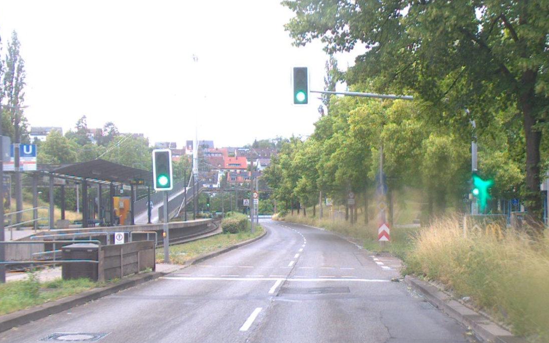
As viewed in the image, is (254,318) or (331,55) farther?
(331,55)

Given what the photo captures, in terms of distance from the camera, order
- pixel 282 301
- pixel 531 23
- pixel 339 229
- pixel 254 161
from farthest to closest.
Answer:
pixel 339 229 > pixel 254 161 > pixel 282 301 > pixel 531 23

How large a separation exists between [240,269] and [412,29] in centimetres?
1517

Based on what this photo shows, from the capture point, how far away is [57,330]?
11.8 m

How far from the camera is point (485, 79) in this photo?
15385 millimetres

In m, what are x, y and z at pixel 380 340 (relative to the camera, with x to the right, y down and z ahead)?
(1.40, 2.12, 10.52)

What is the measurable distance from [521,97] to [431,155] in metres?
21.4

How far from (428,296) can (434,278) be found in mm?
1589

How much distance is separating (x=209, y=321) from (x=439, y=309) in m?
4.33

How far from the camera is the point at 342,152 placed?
2330 inches

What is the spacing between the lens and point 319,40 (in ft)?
46.8

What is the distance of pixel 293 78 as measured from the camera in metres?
27.6

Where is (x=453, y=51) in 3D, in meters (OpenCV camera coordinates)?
(3.45, -2.21, 15.59)

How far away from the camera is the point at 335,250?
37123 millimetres

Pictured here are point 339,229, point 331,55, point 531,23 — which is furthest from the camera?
point 339,229

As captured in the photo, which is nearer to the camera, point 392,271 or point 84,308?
point 84,308

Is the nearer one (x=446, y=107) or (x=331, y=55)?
(x=331, y=55)

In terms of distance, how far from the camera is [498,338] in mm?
9860

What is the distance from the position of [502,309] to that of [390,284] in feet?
30.2

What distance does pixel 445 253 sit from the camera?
58.8 feet

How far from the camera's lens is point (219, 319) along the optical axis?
1321 cm

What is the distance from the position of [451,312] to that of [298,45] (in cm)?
511

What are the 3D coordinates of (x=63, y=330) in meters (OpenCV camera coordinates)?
(-3.06, 2.20, 11.98)
